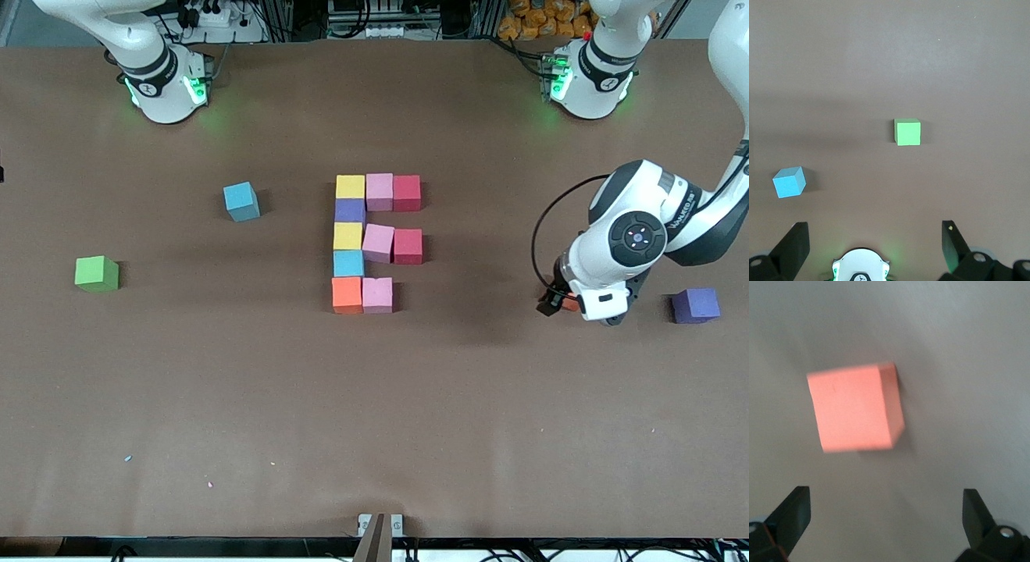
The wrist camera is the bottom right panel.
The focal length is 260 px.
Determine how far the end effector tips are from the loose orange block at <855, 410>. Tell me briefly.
Straight-line range from the fingertips to the loose orange block at <855, 410>: 7.4 cm.
